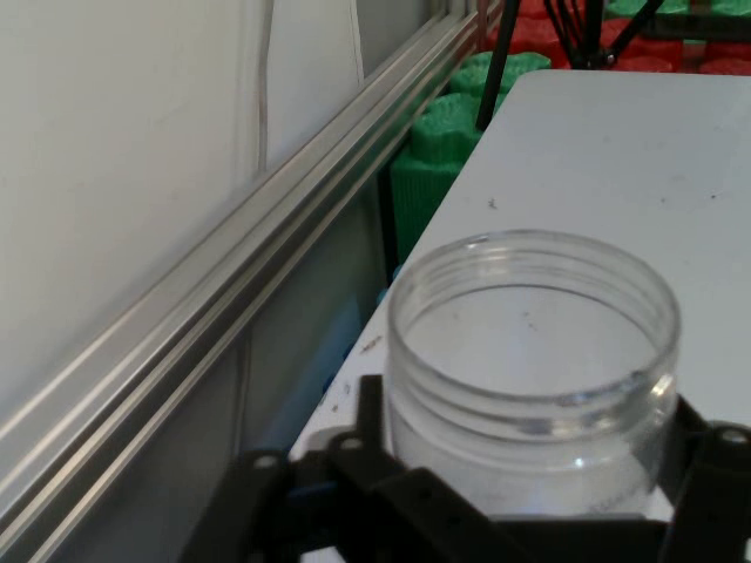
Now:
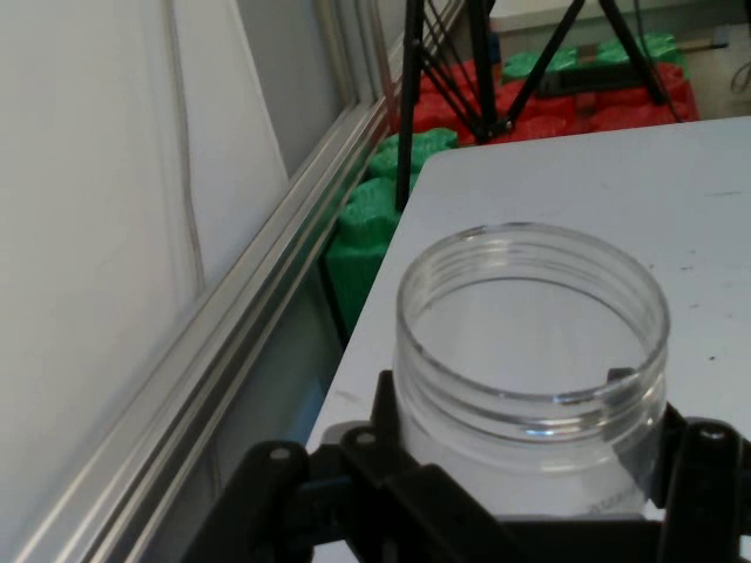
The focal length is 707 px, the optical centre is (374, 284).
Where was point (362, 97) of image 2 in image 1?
[452, 9]
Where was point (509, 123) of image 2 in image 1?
[611, 57]
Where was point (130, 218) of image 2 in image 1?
[202, 73]
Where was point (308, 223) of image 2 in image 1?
[381, 123]
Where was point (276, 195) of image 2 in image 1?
[349, 91]
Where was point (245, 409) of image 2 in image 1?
[283, 307]
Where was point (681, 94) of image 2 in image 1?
out of view
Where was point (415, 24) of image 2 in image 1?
out of view
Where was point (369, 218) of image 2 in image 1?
[444, 132]
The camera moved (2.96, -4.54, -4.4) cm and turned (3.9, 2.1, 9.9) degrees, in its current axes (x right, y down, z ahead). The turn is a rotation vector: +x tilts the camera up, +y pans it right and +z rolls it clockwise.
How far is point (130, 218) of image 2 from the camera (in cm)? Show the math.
Same point in image 1: (202, 73)
Lens distortion: small
With the camera's turn undone = (202, 73) rotated by (-3.9, -2.1, -9.9) degrees = (148, 157)
Parallax in y = 157 - 218 = -61 px
Pixels from centre = 157 - 284 = -127 px
Depth = (focal length * move down - pixels from centre * move ahead) / parallax = (707 * (-4.54) - (-127) * (-4.4)) / (-61) = (-3209.78 - 558.8) / (-61) = -3768.58 / (-61) = 61.8 cm
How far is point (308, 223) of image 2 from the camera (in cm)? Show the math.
Same point in image 1: (381, 123)
Lens distortion: small
With the camera's turn undone = (381, 123) rotated by (-3.9, -2.1, -9.9) degrees = (332, 176)
Parallax in y = 176 - 223 = -47 px
Pixels from centre = 176 - 284 = -108 px
Depth = (focal length * move down - pixels from centre * move ahead) / parallax = (707 * (-4.54) - (-108) * (-4.4)) / (-47) = (-3209.78 - 475.2) / (-47) = -3684.98 / (-47) = 78.4 cm
